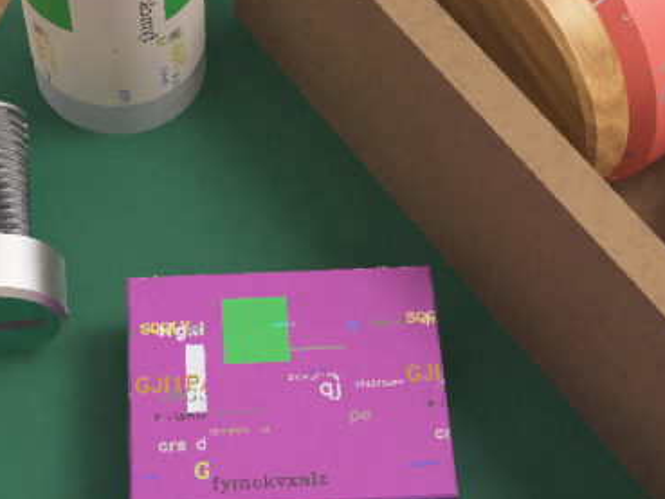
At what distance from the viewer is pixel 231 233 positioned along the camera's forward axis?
45.7cm

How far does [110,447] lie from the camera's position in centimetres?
42.1

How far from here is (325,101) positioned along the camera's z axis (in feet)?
1.55

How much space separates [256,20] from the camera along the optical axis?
1.591ft

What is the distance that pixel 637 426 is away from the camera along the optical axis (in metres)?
0.41
